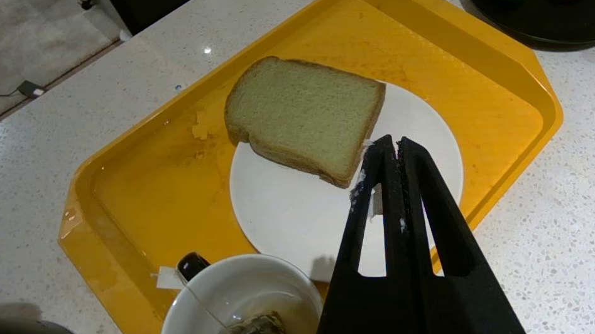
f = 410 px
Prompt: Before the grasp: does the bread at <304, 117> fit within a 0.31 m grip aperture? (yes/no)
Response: yes

